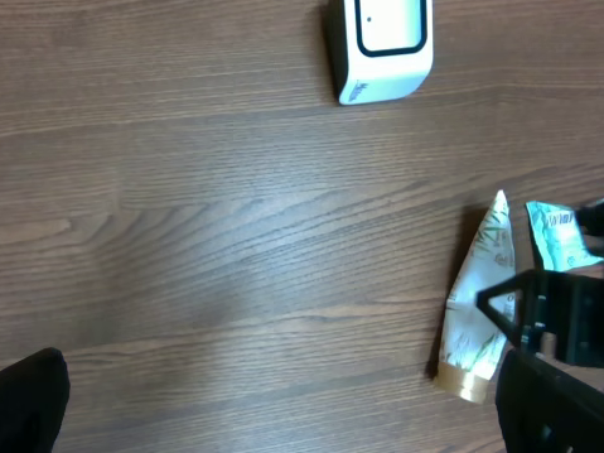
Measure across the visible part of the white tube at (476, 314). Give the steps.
Real size ≈ 20.8 cm
Endpoints: (464, 398), (493, 200)
Apparent size = √((493 - 464)² + (398 - 200)²) = 200 px
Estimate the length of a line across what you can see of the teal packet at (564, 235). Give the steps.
Real size ≈ 7.5 cm
Endpoints: (557, 204), (573, 268)
Apparent size = √((573 - 557)² + (268 - 204)²) = 66 px
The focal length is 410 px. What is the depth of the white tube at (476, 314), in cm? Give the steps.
Depth = focal length · real size / apparent size = 410 · 20.8 / 200 = 42.6 cm
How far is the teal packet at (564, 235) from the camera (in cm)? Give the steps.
Depth = focal length · real size / apparent size = 410 · 7.5 / 66 = 46.6 cm
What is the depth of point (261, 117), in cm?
42.7
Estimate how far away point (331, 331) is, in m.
0.419
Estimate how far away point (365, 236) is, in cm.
43.4
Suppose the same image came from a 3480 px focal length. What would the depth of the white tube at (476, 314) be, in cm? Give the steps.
Depth = focal length · real size / apparent size = 3480 · 20.8 / 200 = 361.9 cm
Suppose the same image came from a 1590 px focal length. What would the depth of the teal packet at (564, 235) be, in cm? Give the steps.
Depth = focal length · real size / apparent size = 1590 · 7.5 / 66 = 180.7 cm
